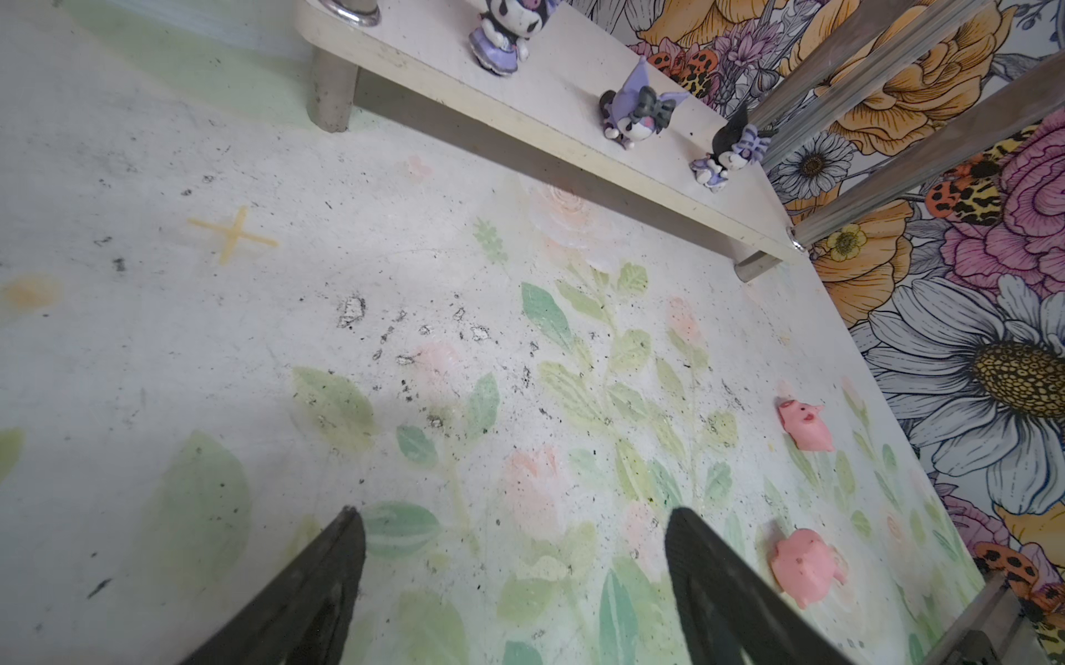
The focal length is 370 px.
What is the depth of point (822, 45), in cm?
40.5
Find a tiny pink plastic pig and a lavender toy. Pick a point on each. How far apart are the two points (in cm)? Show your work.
Tiny pink plastic pig: at (804, 562), depth ≈ 24.9 cm
Lavender toy: at (638, 112), depth ≈ 24.1 cm
Offset in the image plane ≈ 30.0 cm
Depth offset = 24.9 - 24.1 = 0.8 cm
Straight-line distance = sqrt(offset in the image plane^2 + depth offset^2) = sqrt(30.0^2 + 0.8^2) = 30.0 cm
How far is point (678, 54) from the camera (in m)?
0.615
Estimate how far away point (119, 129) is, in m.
0.164
